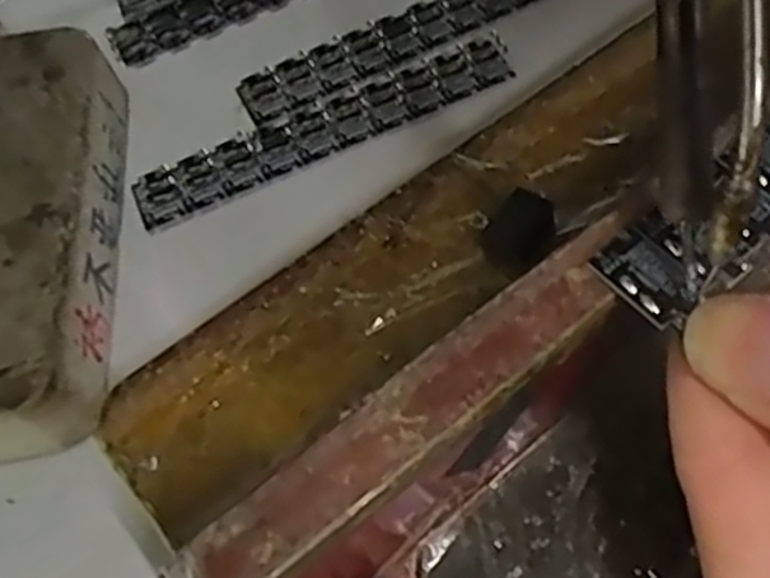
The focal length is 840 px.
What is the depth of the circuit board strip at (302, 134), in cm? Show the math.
Opposite edges: (138, 209), (506, 50)
Actual size: about 11.2 cm
Size in the image = sqrt((506 - 138)^2 + (209 - 50)^2) = 401 px
Depth = focal length * actual size / size in the image = 840 * 11.2 / 401 = 23.5 cm
